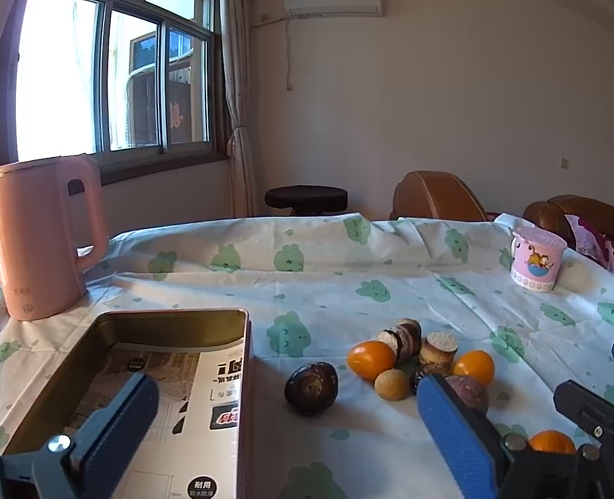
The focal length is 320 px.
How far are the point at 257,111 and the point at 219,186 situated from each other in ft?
2.588

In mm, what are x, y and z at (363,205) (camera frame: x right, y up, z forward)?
(478, 371, 2599)

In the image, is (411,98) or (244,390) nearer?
(244,390)

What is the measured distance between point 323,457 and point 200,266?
330 mm

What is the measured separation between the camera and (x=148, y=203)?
1.527 meters

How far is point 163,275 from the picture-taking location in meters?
0.412

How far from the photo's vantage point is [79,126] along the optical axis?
1095 millimetres

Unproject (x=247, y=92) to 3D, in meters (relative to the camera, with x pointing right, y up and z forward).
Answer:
(-0.446, 1.262, 2.238)

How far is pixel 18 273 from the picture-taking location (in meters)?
0.282

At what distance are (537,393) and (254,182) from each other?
2446mm

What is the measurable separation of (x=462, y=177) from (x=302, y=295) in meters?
2.453

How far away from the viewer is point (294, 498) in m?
0.140

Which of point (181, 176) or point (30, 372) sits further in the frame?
point (181, 176)

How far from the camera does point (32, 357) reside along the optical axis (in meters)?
0.230

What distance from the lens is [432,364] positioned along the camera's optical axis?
23.2 centimetres

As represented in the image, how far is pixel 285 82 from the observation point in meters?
2.393

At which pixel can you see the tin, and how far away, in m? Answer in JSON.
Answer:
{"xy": [173, 326], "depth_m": 0.266}

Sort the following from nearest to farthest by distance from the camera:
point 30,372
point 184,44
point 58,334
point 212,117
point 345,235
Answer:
point 30,372, point 58,334, point 345,235, point 184,44, point 212,117
